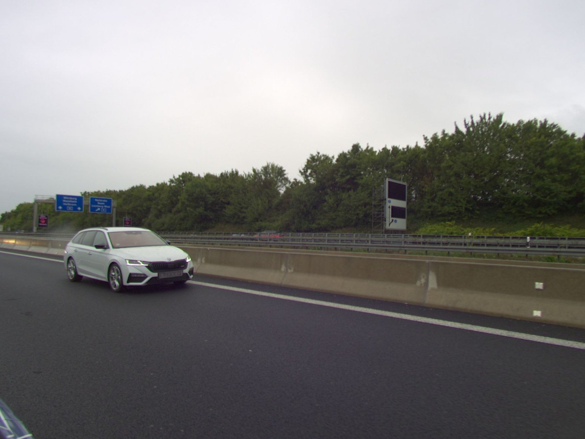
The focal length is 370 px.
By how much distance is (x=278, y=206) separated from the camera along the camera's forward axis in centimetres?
6408

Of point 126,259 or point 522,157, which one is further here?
point 522,157

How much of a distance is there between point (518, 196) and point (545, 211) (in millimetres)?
2716

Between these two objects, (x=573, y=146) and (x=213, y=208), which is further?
(x=213, y=208)

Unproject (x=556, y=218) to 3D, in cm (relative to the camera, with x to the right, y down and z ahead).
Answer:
(2692, -11, 3830)

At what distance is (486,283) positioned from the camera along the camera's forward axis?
20.5 ft

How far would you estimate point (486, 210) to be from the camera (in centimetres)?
4261

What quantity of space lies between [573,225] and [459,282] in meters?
38.6

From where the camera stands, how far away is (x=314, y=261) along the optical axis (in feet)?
28.4

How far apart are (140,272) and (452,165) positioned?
41440 mm

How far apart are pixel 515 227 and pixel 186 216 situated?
55.9 metres

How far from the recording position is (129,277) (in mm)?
9282

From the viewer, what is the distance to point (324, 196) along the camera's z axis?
188 ft

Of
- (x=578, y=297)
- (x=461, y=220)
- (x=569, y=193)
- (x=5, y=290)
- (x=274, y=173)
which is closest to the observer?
(x=578, y=297)

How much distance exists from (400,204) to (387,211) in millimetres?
3239

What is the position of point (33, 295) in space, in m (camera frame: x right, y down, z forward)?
(-5.78, 1.65, 8.34)

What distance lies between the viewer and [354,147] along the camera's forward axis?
5521 cm

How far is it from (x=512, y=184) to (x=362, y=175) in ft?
58.6

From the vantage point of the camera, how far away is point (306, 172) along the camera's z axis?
199 feet

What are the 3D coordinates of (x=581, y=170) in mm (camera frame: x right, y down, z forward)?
(28599, -4708, 37195)

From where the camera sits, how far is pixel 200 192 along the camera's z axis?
2796 inches

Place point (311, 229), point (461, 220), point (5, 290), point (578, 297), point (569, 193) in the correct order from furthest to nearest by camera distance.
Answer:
point (311, 229) → point (461, 220) → point (569, 193) → point (5, 290) → point (578, 297)

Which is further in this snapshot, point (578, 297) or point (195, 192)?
point (195, 192)
